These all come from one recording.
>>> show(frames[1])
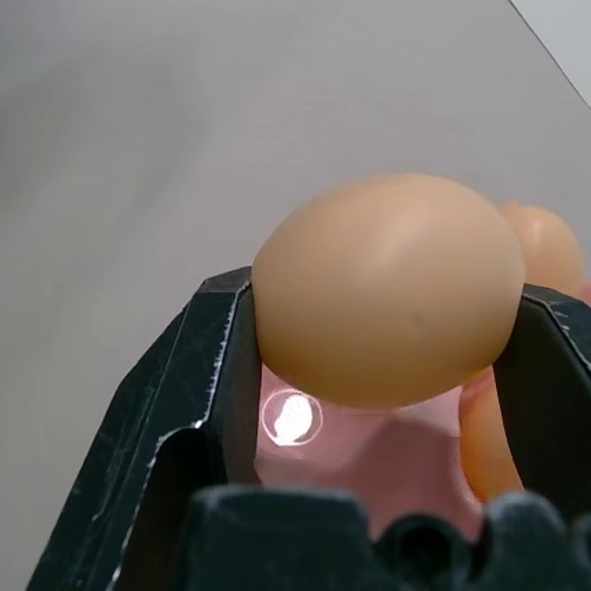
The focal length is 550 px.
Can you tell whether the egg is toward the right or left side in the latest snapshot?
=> right
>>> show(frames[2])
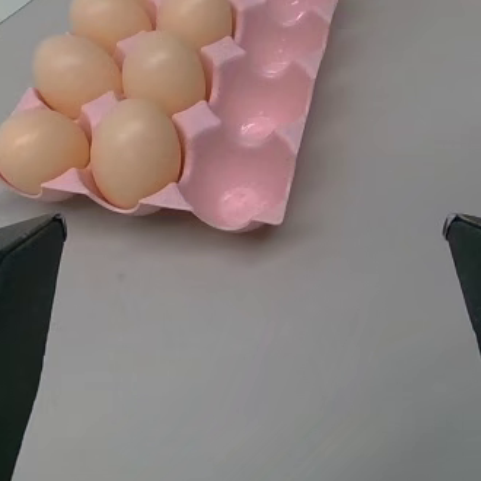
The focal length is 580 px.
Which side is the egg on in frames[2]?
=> left
